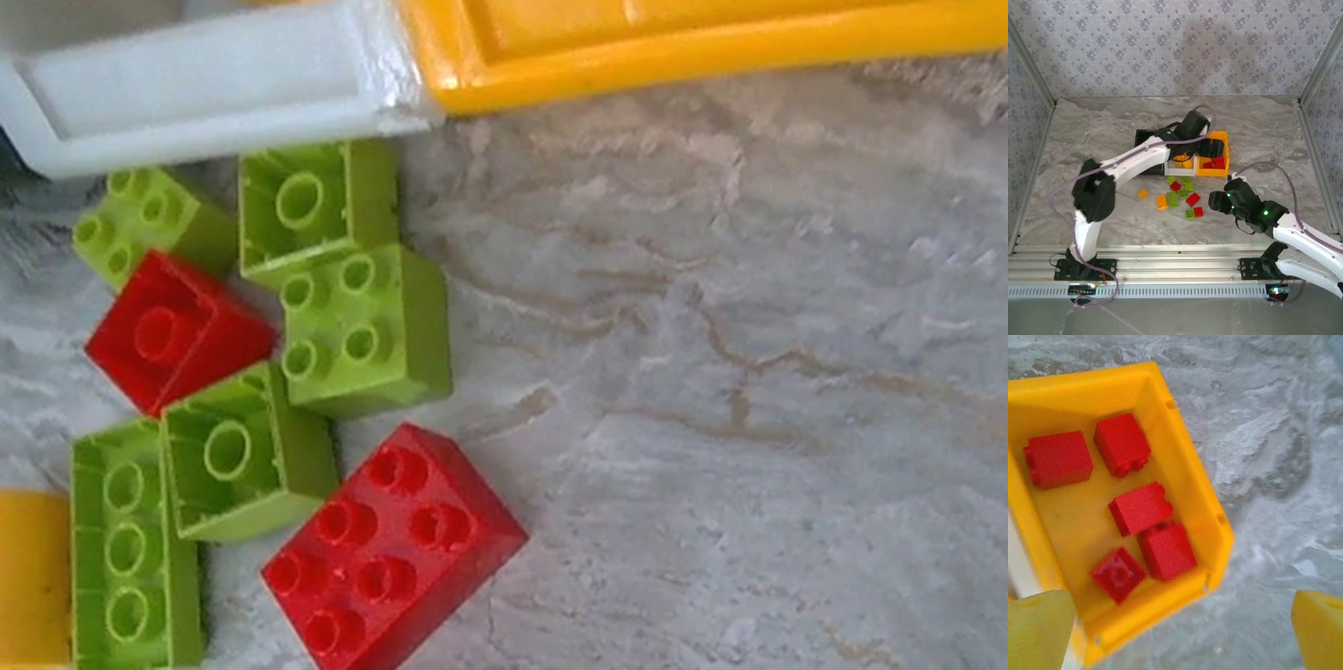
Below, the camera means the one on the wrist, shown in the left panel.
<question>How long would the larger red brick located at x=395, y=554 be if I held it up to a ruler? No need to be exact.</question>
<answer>Roughly 2 in.</answer>
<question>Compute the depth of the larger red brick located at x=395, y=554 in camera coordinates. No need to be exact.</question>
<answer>Roughly 8 in.</answer>
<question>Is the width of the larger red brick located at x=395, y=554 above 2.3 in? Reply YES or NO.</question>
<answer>NO.</answer>
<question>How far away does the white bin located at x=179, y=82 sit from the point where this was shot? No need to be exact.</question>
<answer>Roughly 8 in.</answer>
